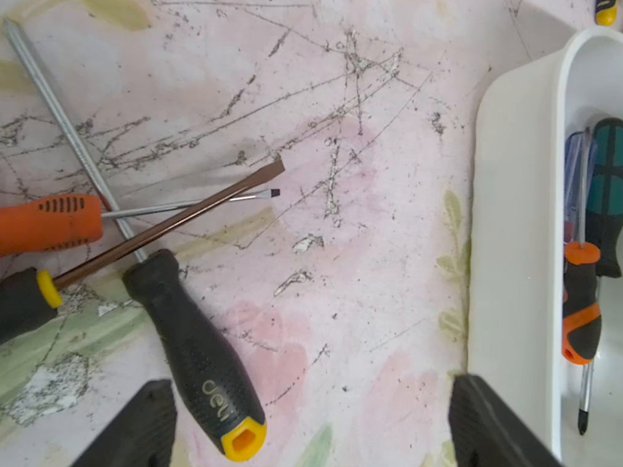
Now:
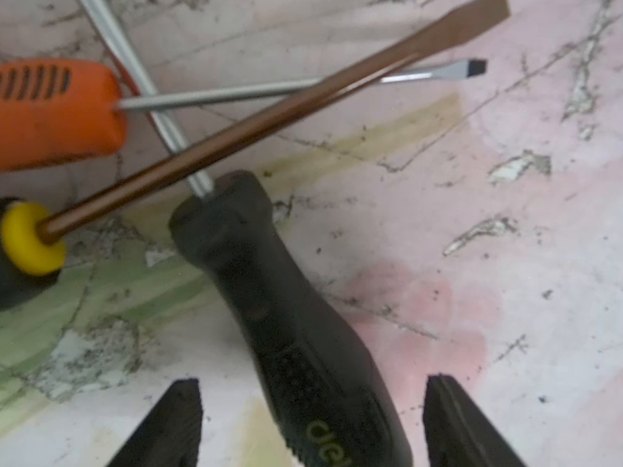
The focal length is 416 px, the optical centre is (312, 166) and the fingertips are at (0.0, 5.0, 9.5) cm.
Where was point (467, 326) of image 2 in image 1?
[292, 340]
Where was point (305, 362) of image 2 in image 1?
[201, 347]
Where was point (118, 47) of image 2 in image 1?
[101, 187]
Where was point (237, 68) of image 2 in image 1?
[158, 197]
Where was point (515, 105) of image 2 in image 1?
[300, 211]
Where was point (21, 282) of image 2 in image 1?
[48, 309]
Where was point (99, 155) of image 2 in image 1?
[93, 239]
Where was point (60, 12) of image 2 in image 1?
[66, 172]
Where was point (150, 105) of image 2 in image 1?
[117, 215]
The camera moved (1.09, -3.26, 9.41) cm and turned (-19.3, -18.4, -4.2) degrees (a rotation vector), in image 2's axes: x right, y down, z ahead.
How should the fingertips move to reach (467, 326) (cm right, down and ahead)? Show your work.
Match in image 1: (292, 340)
Lens distortion: small
With the camera's turn undone = (292, 340) rotated by (19.3, 18.4, 4.2) degrees = (419, 196)
Parallax in y = 196 - 326 = -130 px
Pixels from centre = 196 - 166 = 30 px
Depth = (focal length * move down - pixels from centre * move ahead) / parallax = (416 * (-3.26) - 30 * 9.41) / (-130) = (-1356.16 - 282.3) / (-130) = -1638.46 / (-130) = 12.6 cm
Right of the camera: about 4.7 cm
Down from the camera: about 4.5 cm
Offset = (right, down, depth) - fingertips = (4.7, 4.5, 12.6) - (0.0, 5.0, 9.5) = (4.7, -0.5, 3.1) cm
Between the fingers? no
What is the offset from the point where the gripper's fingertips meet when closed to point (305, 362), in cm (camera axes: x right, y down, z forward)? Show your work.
Match in image 1: (201, 347)
Lens distortion: small
With the camera's turn undone = (201, 347) rotated by (19.3, 18.4, 4.2) degrees = (335, 190)
Parallax in y = 190 - 362 = -172 px
Pixels from centre = 190 - 166 = 24 px
Depth = (focal length * move down - pixels from centre * move ahead) / parallax = (416 * (-3.26) - 24 * 9.41) / (-172) = (-1356.16 - 225.84) / (-172) = -1582 / (-172) = 9.2 cm
Right of the camera: about -0.2 cm
Down from the camera: about 4.1 cm
Offset = (right, down, depth) - fingertips = (-0.2, 4.1, 9.2) - (0.0, 5.0, 9.5) = (-0.2, -0.9, -0.3) cm
Between the fingers? yes
